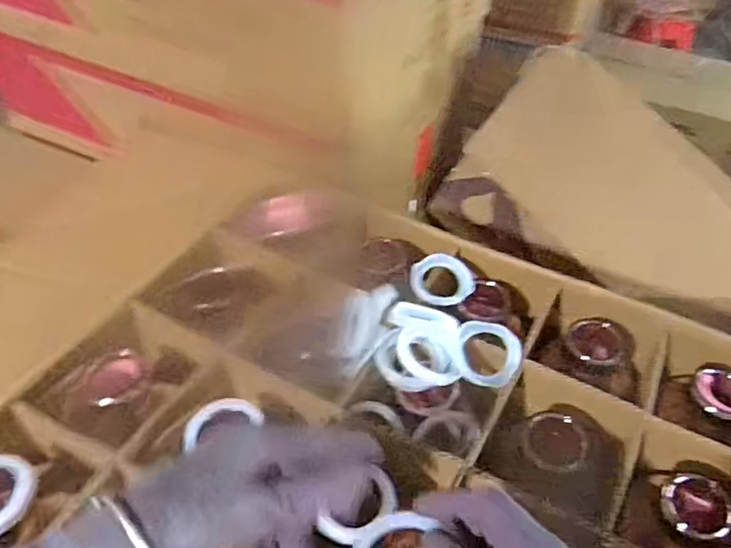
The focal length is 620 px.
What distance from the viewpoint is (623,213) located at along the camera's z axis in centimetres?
100.2

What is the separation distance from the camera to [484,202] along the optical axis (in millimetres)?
1024

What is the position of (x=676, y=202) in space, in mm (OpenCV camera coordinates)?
(507, -117, 946)

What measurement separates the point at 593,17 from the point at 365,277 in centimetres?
176.3

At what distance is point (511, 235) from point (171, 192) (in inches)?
20.96

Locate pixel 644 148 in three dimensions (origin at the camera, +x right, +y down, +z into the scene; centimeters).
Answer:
(48.1, -21.7, 100.9)

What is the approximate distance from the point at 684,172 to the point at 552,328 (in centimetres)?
52.6

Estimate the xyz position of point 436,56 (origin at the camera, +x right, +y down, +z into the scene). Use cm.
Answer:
(10.7, -32.1, 90.5)

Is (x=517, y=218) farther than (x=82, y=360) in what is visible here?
Yes

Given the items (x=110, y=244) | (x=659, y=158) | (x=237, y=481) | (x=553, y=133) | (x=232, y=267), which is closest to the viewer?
(x=237, y=481)

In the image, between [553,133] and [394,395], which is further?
[553,133]

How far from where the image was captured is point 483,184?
40.28 inches

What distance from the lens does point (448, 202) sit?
1045 mm

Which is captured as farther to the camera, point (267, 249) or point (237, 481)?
point (267, 249)

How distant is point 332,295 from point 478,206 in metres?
0.505

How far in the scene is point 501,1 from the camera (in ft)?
6.670

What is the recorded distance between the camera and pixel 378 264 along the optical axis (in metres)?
0.615

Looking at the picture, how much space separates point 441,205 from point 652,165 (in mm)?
364

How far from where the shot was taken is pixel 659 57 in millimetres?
2077

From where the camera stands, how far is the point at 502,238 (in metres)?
1.020

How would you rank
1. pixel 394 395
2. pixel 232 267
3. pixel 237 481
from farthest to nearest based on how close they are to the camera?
pixel 232 267 → pixel 394 395 → pixel 237 481

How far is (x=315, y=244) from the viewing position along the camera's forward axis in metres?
0.635

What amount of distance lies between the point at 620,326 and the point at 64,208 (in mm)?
646
